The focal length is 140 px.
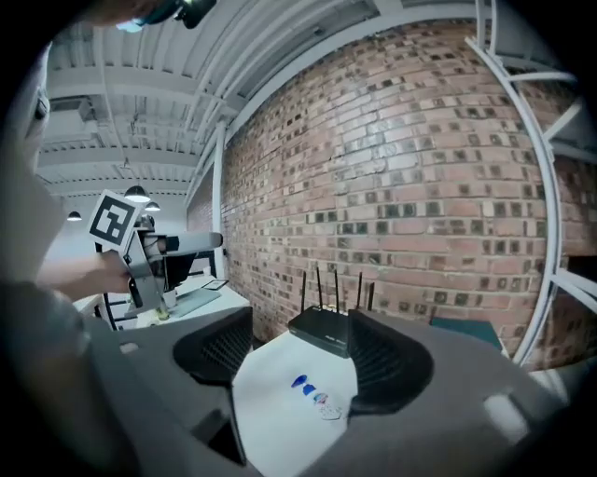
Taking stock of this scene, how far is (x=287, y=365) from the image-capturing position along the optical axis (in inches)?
13.03

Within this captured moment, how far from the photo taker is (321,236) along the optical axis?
67.0cm

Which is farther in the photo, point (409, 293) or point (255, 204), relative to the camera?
point (255, 204)

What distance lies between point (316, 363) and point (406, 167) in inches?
27.84

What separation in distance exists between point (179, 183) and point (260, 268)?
13.810ft

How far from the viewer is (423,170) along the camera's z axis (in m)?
0.361

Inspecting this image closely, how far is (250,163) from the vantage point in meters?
1.090

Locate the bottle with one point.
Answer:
(312, 394)

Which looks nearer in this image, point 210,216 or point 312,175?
point 312,175

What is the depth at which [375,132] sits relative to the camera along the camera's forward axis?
0.449m

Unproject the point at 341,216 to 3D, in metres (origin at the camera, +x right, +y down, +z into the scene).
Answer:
(0.186, -0.106, 0.591)

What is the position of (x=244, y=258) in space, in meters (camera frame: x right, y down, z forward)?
(-0.494, 0.161, 1.241)

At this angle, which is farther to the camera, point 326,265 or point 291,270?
point 291,270

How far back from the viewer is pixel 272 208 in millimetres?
909

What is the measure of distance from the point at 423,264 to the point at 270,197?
895 mm

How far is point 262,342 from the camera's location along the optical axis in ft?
4.002

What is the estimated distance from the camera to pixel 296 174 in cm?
75.1

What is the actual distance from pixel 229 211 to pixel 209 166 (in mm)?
1430
